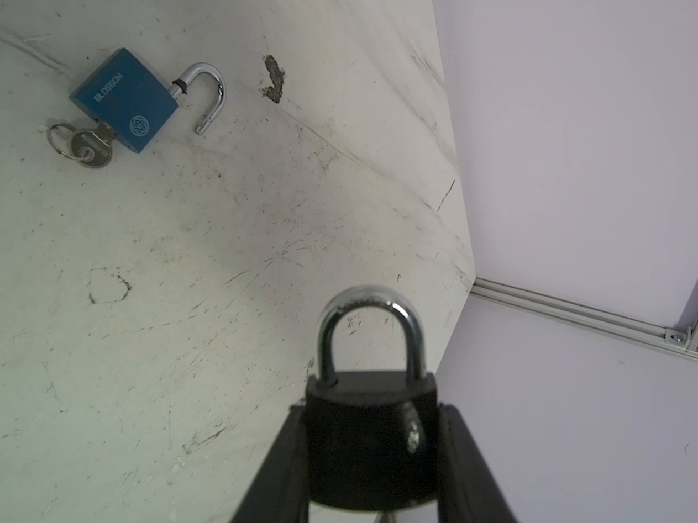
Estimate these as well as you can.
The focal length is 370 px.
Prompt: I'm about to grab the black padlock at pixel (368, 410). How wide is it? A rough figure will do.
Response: 0.03 m

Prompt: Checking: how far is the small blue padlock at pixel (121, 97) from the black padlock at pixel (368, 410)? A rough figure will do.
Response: 0.19 m

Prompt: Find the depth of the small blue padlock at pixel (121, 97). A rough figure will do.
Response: 0.19 m

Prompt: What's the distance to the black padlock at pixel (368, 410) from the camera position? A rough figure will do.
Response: 0.08 m

